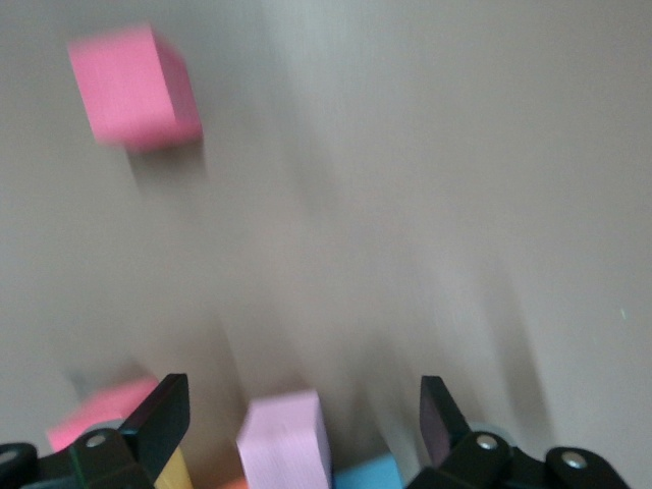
What's the distance to the spot at x=220, y=182 from the camera position? A rough figure will do.
Somewhere near 0.33 m.
What's the distance to the spot at x=354, y=340 from the camera position? A rough figure will do.
Somewhere near 0.35 m.
What's the distance to the spot at x=402, y=210 from the camera position? A rough figure will do.
Somewhere near 0.33 m.
What's the distance to the spot at x=318, y=37 from the camera position? A rough figure will do.
Somewhere near 0.32 m.
